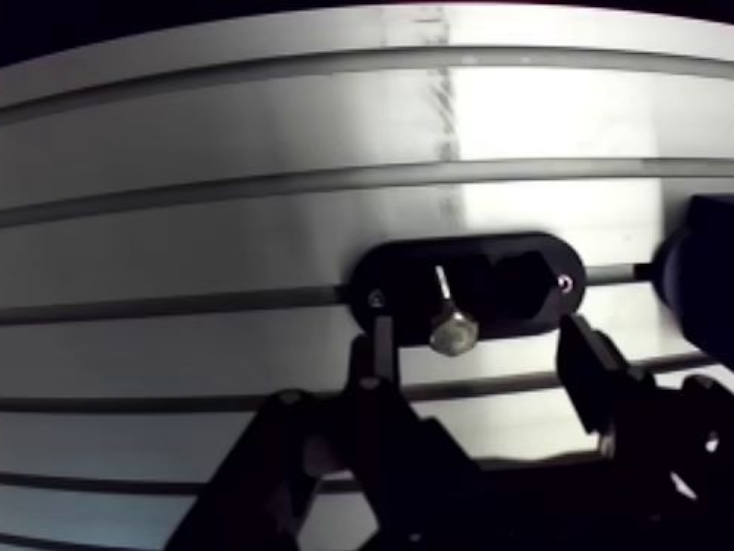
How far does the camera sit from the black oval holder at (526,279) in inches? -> 8.9 inches
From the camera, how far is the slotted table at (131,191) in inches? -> 9.3 inches
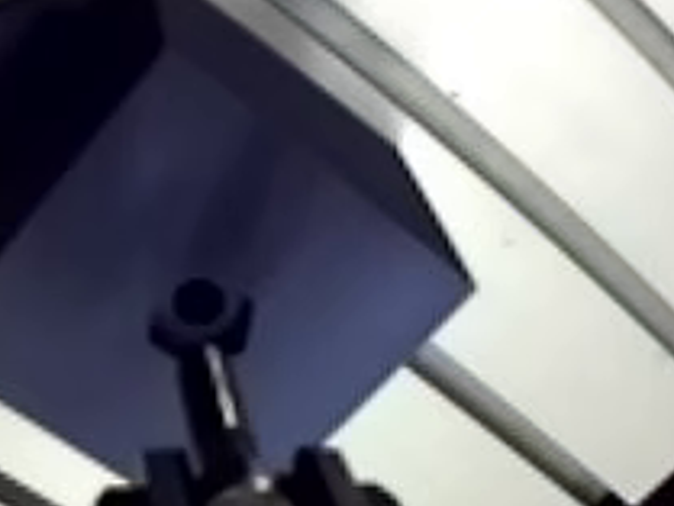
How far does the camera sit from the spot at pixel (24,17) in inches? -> 10.1 inches
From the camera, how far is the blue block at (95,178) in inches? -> 8.3 inches
